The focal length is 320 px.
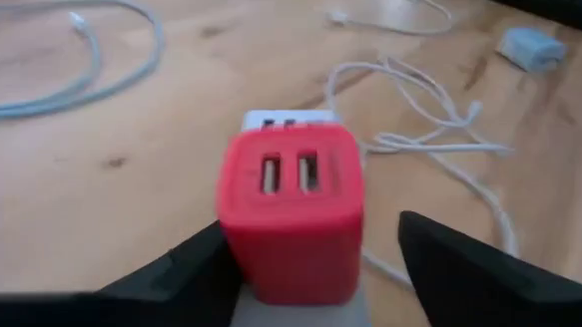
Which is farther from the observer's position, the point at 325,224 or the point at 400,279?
the point at 400,279

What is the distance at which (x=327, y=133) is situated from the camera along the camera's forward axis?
0.084 meters

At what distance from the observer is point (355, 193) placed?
0.072 m

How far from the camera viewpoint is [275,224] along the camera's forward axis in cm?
6.9

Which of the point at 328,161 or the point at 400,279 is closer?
the point at 328,161

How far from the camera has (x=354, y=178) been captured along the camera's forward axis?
0.075 m

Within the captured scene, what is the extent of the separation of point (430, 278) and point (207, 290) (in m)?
0.058

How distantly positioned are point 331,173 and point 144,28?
0.283 m

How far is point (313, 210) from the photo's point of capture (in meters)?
0.071

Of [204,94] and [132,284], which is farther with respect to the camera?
[204,94]

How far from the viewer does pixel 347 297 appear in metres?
0.089

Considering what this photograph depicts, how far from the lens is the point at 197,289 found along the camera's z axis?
0.217 feet

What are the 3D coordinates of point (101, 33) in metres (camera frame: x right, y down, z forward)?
(-0.160, -0.110, 0.275)

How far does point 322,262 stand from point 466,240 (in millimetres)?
37

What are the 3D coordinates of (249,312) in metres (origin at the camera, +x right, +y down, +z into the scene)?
(-0.011, 0.041, 0.087)

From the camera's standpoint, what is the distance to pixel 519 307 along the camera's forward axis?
57 millimetres
